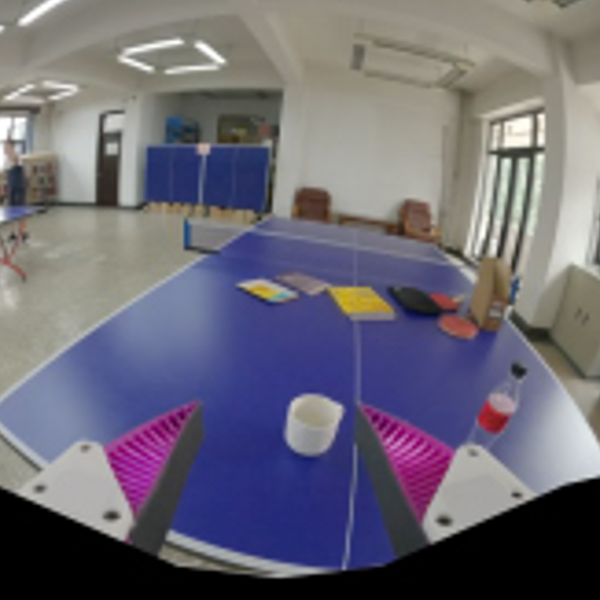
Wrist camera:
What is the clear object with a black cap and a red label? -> A plastic drink bottle
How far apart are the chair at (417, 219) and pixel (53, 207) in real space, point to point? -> roughly 9.68 m
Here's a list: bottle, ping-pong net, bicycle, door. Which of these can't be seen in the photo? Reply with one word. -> Bicycle
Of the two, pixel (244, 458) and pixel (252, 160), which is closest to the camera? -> pixel (244, 458)
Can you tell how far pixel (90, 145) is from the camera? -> roughly 6.42 m
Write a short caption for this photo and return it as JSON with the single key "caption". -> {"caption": "A gripper reaches over a blue table tennis table in a bright indoor room."}
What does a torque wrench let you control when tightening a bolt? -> How much turning force is applied
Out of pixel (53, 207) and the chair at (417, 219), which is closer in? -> the chair at (417, 219)
